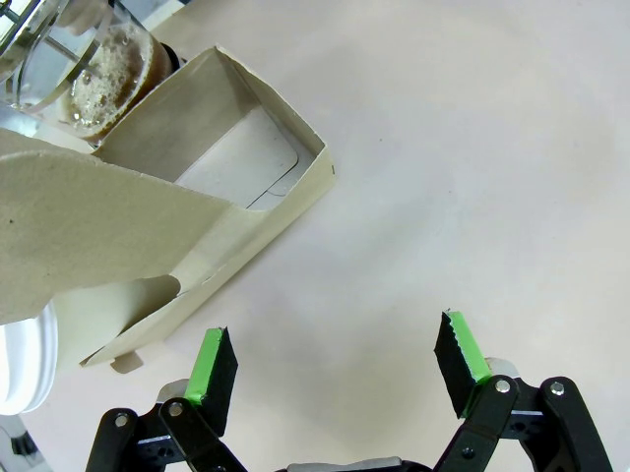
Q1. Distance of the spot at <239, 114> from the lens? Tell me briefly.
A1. Depth: 0.245 m.

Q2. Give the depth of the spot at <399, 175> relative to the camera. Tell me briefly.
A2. About 0.237 m.

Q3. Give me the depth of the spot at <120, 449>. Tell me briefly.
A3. Depth: 0.072 m.

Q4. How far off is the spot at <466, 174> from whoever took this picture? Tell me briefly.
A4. Close to 0.230 m.

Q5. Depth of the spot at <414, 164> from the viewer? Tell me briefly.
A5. It's 0.236 m away.

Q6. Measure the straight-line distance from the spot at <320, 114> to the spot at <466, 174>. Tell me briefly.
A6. I get 0.112 m.

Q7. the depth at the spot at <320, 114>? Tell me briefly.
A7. Somewhere near 0.247 m.

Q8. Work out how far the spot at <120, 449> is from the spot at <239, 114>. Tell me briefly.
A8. That's roughly 0.226 m.

